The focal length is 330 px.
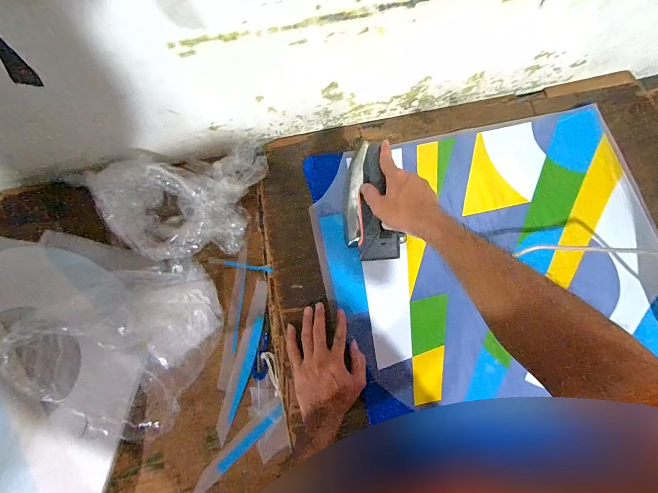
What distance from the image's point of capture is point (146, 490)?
1.690 ft

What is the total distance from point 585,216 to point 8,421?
0.991 metres

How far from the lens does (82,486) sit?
0.470 metres

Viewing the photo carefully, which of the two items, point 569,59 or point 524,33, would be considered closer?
point 524,33

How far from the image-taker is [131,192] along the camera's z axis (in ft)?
1.901

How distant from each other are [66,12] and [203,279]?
39.6 centimetres

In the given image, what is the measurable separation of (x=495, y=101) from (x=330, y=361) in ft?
1.924

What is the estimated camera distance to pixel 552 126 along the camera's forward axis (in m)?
0.626

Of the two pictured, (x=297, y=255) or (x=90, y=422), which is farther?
(x=297, y=255)

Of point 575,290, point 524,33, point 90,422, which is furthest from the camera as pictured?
point 575,290

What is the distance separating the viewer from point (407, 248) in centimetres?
57.4

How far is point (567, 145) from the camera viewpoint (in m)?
0.620

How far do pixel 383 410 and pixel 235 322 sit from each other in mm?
288

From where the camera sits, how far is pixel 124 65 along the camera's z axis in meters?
0.418

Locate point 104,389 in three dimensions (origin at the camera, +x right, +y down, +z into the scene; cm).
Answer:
(-34.8, 22.2, 50.6)

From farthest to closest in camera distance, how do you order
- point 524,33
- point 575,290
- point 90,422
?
point 575,290
point 524,33
point 90,422

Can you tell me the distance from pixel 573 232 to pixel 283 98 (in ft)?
1.836

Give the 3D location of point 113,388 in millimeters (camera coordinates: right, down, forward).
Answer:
(-338, 223, 512)

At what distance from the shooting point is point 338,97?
55.3 cm

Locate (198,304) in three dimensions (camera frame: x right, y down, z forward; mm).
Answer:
(-231, 102, 577)

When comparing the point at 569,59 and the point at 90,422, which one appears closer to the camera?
the point at 90,422

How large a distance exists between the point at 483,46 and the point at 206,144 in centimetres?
49.1

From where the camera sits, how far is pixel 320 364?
49.1 centimetres
